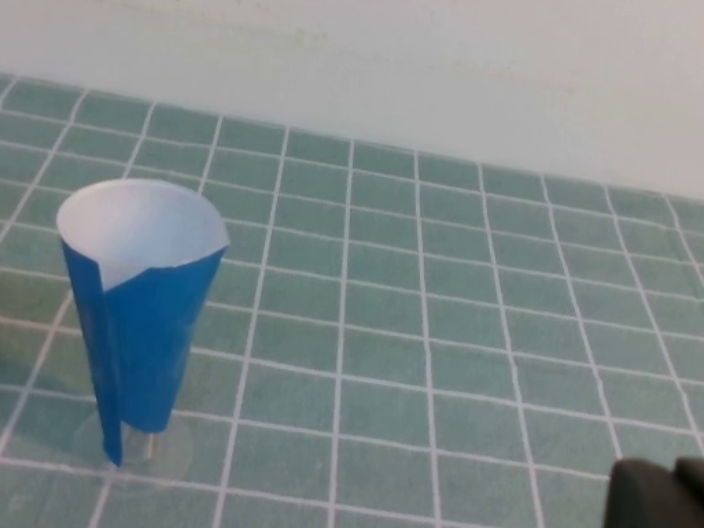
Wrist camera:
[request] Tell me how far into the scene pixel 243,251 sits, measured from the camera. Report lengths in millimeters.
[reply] ~449 millimeters
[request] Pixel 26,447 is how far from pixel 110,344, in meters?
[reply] ~0.08 meters
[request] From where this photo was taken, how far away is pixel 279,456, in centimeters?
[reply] ~35 centimeters
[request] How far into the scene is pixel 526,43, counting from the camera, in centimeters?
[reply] ~52 centimeters
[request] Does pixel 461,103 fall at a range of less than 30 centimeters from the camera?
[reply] No
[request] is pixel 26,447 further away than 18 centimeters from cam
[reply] Yes
